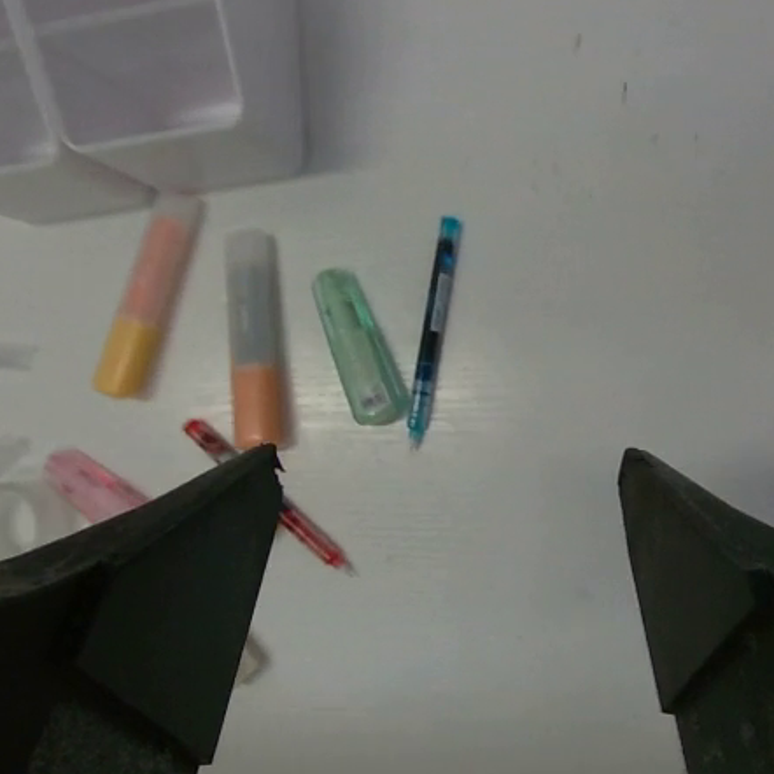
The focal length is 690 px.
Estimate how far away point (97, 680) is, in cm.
8.0
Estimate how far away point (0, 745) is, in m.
0.066
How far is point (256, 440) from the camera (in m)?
0.353
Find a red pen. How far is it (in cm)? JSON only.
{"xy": [216, 445], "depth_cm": 36.9}
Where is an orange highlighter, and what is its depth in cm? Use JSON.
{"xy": [137, 330], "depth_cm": 37.1}
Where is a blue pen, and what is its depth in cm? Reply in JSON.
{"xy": [449, 230], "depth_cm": 35.2}
